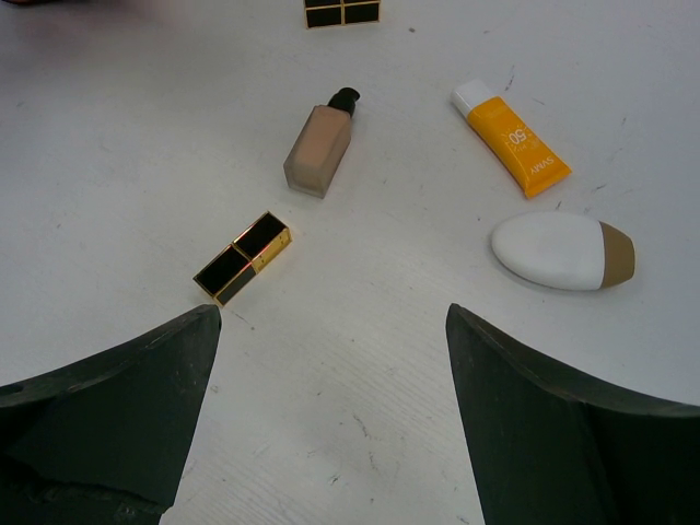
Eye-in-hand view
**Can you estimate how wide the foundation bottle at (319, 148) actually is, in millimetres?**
Best guess: 38 mm.

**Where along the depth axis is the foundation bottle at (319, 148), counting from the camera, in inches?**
It's about 13 in away.

